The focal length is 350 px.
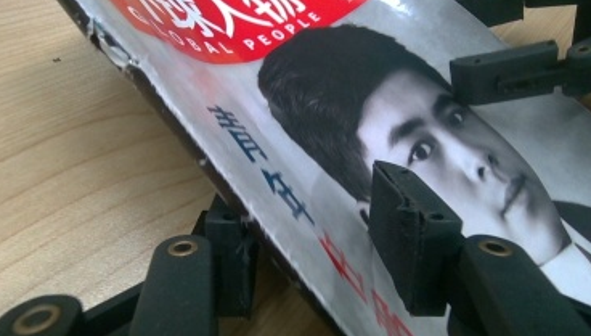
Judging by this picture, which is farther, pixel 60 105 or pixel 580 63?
pixel 580 63

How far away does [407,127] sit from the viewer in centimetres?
14.6

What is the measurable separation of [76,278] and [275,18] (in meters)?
0.13

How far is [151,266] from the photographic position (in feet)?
0.20

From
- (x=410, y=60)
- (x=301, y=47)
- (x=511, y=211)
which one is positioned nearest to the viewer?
(x=511, y=211)

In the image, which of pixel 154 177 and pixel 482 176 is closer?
pixel 154 177

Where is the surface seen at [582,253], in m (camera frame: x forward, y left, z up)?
(0.132, -0.105, -0.031)

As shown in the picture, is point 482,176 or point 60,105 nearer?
point 60,105

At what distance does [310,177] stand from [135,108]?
70 millimetres

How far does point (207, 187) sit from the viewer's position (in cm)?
11.6

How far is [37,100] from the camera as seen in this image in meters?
0.12

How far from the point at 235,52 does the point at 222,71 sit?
1.7 cm

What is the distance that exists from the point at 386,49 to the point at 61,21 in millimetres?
145

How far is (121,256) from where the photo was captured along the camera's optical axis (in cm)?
9.7

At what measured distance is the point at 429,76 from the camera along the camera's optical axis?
0.575 feet

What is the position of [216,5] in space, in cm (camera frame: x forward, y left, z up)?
(14.7, 3.4, 6.9)

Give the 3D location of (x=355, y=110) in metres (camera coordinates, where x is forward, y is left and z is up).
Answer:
(0.139, -0.024, 0.023)

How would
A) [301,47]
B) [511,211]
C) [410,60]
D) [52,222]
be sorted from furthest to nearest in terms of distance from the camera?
[410,60]
[301,47]
[511,211]
[52,222]

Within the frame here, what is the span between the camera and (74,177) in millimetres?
105

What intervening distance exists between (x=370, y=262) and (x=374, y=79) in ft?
0.31

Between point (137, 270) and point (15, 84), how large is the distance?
8.0cm

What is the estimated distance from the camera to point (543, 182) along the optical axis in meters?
0.16

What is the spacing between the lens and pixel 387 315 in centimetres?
8.9
